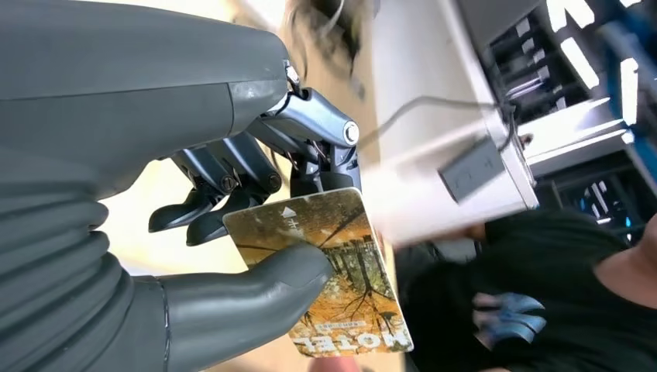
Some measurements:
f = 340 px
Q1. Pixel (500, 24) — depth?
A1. 40.4 cm

